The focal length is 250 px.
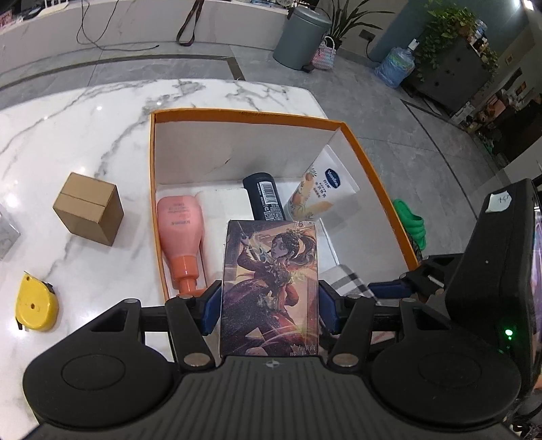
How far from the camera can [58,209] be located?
161mm

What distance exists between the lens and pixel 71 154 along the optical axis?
0.241m

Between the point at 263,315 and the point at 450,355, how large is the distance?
0.091m

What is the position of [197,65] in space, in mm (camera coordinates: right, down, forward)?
(-382, -842, 1097)

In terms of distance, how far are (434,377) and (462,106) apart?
3542 millimetres

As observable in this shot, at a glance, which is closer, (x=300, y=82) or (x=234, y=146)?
(x=234, y=146)

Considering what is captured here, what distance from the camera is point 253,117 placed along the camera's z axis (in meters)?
0.233

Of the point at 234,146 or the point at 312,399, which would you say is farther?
the point at 234,146

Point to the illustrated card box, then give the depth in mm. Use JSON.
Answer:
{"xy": [269, 288], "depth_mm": 130}

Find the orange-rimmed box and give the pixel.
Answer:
(373, 183)

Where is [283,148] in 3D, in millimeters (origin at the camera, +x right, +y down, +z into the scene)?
(15, -91, 288)

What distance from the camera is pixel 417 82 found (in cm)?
187.7

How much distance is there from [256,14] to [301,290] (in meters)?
1.650

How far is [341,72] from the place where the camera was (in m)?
1.614

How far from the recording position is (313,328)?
12.2cm

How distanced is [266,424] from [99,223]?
20.0 cm

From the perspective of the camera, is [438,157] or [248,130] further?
[438,157]

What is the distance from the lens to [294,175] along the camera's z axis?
13.31 inches

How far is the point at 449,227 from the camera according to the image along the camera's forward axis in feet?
3.968
